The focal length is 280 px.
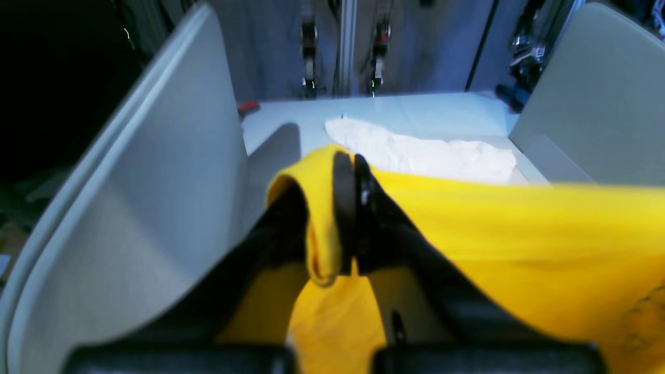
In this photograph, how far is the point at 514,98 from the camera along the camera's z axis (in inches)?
42.77

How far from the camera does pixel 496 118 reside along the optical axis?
105.8 cm

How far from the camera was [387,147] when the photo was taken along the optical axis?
34.62 inches

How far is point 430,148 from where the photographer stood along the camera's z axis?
894 mm

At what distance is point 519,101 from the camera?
106.4cm
